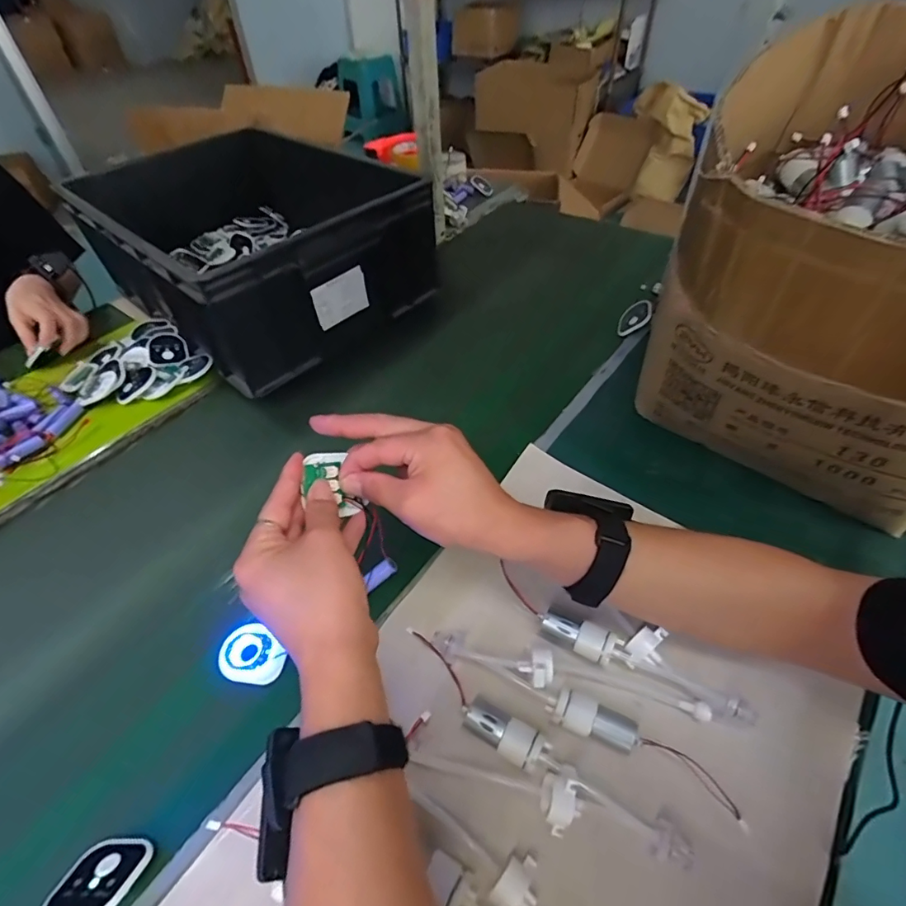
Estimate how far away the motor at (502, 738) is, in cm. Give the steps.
Opposite edges: (464, 708), (549, 763)
Real size ≈ 7.4 cm
Size in the image = √((549 - 464)² + (763 - 708)²) = 101 px
Focal length ≈ 490 px
Depth = focal length · real size / size in the image = 490 · 7.4 / 101 = 35.9 cm
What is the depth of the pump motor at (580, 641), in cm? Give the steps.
Opposite edges: (540, 616), (619, 656)
Real size ≈ 7.1 cm
Size in the image = √((619 - 540)² + (656 - 616)²) = 89 px
Depth = focal length · real size / size in the image = 490 · 7.1 / 89 = 39.1 cm
